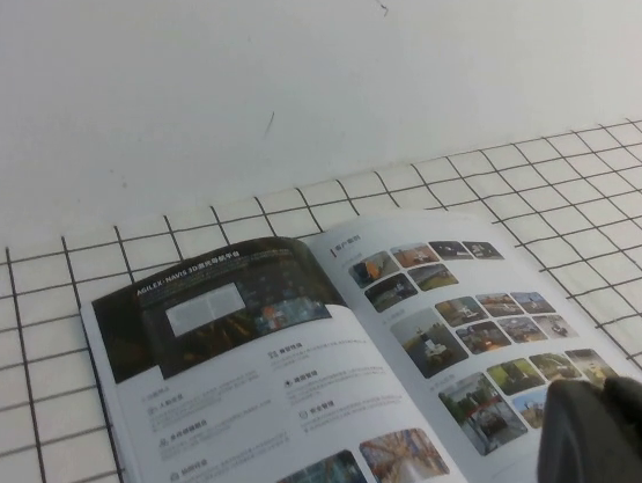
I need the actual distance from point (277, 446) to point (605, 330), not the on-screen one. -> Roughly 13.4 inches.
depth of point (277, 446) -> That's 19.4 inches.
Please estimate how far point (458, 273) lies from point (432, 388). -> They're about 5.2 inches apart.
